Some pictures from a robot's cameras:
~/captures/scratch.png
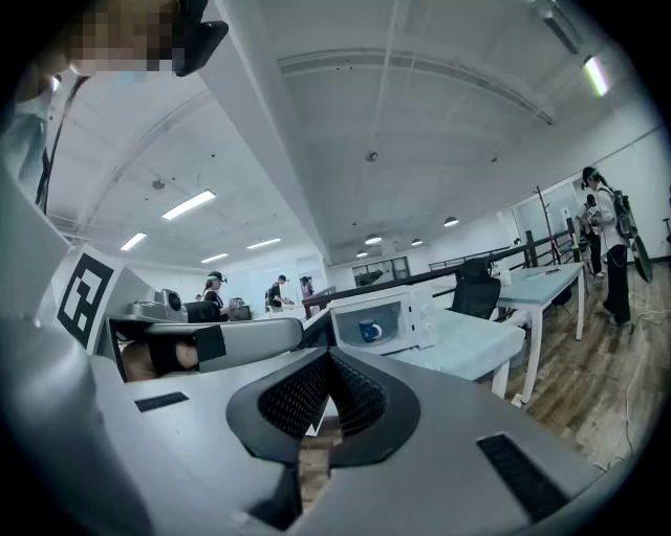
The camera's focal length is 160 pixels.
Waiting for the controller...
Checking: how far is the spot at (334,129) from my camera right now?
Approx. 2.07 meters.

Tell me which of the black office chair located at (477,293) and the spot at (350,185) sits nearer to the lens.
The black office chair located at (477,293).

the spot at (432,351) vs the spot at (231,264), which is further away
The spot at (231,264).

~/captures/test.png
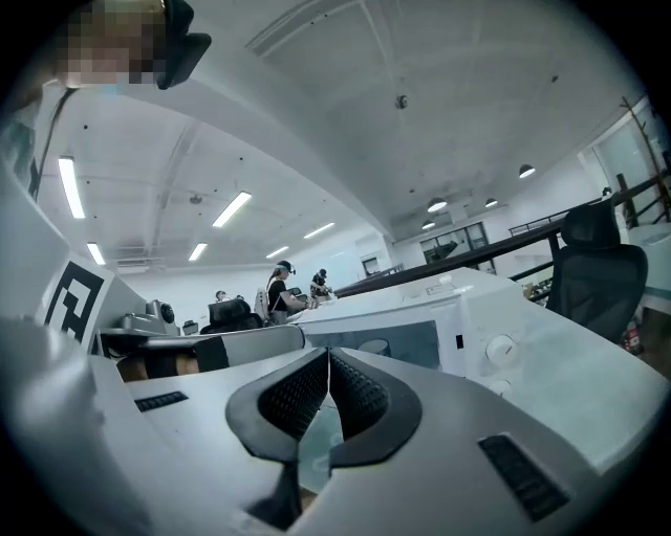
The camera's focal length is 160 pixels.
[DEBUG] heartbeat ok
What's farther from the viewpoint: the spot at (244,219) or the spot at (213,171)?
The spot at (244,219).

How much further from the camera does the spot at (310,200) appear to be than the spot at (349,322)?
Approx. 3.96 meters.

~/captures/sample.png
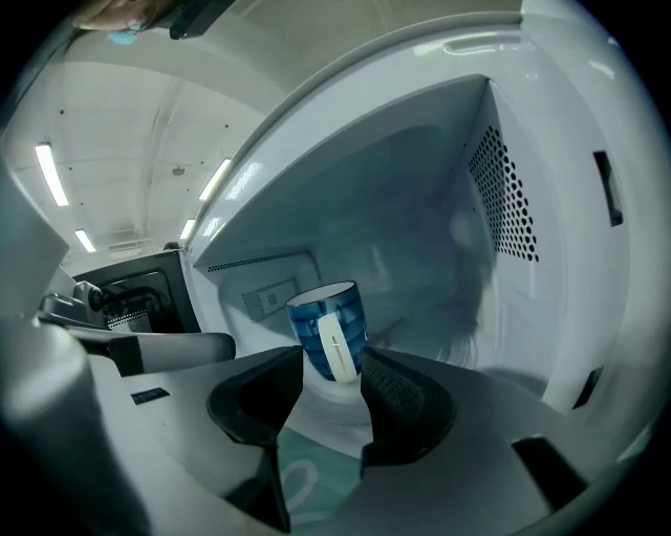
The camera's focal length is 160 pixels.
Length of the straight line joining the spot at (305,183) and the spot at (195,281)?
Approx. 0.19 meters.

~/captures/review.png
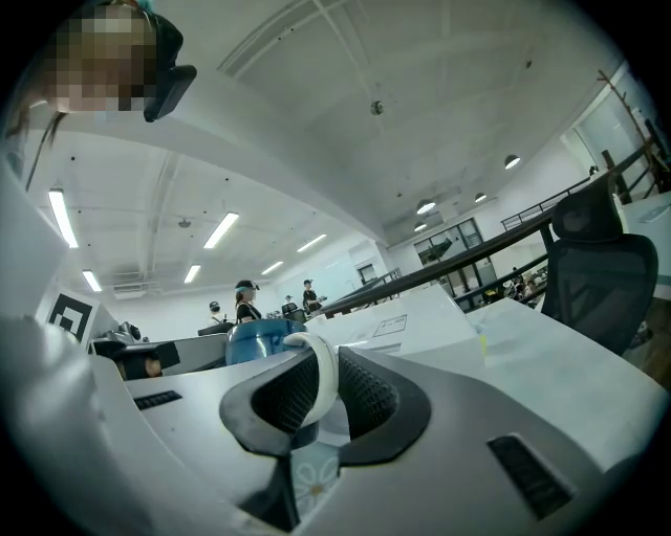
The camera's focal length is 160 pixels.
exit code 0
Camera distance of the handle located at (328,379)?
Approx. 0.09 meters.

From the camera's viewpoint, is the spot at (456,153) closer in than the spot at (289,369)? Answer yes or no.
No.

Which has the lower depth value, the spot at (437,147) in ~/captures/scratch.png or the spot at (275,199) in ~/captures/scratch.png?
The spot at (437,147) in ~/captures/scratch.png.

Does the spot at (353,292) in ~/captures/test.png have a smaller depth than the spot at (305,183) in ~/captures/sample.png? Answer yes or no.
No.

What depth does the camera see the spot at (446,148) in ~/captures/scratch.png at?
Approx. 2.56 meters.

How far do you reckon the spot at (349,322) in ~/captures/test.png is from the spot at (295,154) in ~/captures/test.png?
Approx. 1.40 meters.

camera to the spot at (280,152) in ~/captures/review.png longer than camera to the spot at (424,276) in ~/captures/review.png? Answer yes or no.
Yes.

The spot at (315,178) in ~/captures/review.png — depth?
Approx. 1.73 meters.

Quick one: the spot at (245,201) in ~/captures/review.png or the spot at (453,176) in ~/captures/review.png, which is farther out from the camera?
The spot at (453,176) in ~/captures/review.png.

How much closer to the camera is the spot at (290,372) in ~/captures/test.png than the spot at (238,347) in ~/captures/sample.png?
0.13 meters.

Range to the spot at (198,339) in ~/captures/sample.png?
Approx. 0.07 meters.

